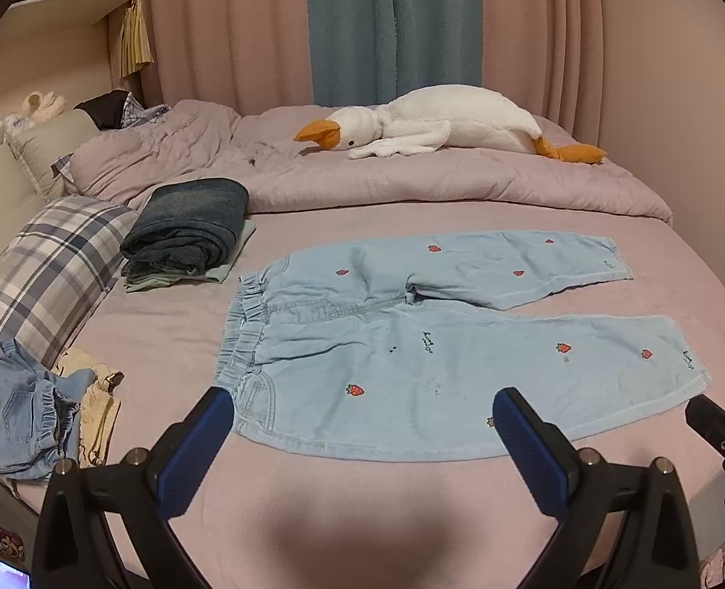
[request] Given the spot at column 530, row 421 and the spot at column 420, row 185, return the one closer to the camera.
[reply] The spot at column 530, row 421.
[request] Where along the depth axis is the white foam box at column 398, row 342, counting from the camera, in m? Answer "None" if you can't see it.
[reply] None
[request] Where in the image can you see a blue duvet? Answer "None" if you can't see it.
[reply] None
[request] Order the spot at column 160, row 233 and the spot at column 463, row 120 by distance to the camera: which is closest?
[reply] The spot at column 160, row 233.
